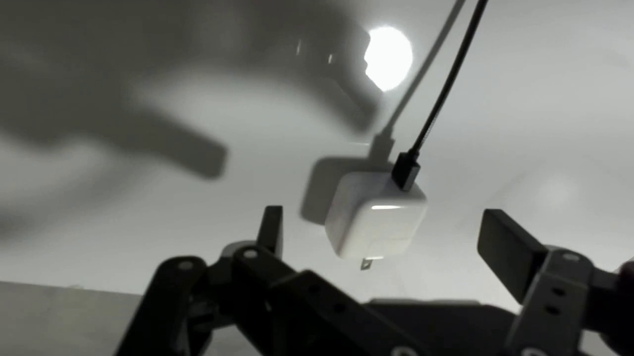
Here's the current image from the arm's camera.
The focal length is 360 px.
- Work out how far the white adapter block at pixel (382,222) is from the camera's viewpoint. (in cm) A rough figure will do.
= 19
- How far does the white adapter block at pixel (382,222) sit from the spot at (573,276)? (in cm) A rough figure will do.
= 10
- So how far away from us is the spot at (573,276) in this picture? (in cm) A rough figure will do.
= 10
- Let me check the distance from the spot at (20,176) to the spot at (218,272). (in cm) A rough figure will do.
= 11
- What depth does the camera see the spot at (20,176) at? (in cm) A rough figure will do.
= 15
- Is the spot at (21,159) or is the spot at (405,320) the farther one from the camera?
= spot at (21,159)
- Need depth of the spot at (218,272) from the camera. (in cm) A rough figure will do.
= 11
